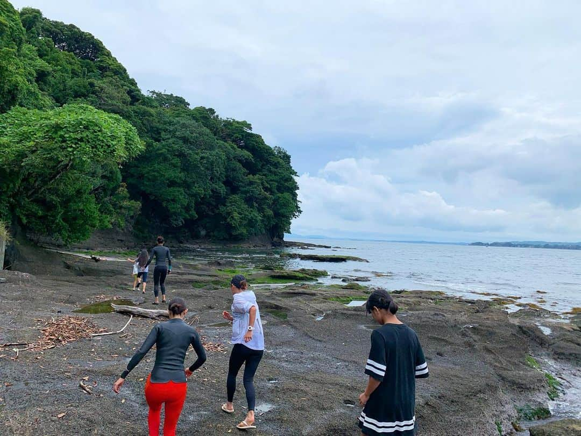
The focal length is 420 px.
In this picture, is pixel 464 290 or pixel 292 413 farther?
pixel 464 290

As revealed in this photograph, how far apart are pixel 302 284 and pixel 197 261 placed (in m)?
13.6

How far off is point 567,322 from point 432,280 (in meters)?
20.5

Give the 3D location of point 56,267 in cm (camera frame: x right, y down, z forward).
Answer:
(-1092, 233, 1945)

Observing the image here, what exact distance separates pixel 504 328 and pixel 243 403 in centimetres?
1016

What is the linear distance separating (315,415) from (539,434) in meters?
3.16

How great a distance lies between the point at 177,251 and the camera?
161ft

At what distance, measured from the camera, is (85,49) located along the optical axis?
2219 inches

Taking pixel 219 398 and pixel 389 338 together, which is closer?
pixel 389 338

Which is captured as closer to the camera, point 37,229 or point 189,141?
point 37,229

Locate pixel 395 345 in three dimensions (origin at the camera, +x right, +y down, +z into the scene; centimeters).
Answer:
(96, 117, 383)

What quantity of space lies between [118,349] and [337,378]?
4.23 m

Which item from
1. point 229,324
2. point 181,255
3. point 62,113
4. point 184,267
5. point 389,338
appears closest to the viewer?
point 389,338

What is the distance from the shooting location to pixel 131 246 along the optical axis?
159 feet

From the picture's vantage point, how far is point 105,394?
5.94 meters

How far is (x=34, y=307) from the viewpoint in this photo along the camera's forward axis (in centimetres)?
1082

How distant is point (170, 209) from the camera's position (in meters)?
51.6

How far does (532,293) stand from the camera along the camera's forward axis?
30828mm

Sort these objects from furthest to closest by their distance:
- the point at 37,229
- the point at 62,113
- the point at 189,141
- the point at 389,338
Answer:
the point at 189,141 → the point at 37,229 → the point at 62,113 → the point at 389,338

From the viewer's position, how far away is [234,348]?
5.50 metres

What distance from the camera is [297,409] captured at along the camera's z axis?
241 inches

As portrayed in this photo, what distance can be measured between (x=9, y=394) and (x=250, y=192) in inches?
2340

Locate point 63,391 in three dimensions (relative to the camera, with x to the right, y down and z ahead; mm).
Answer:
(-3189, 2436, 5871)
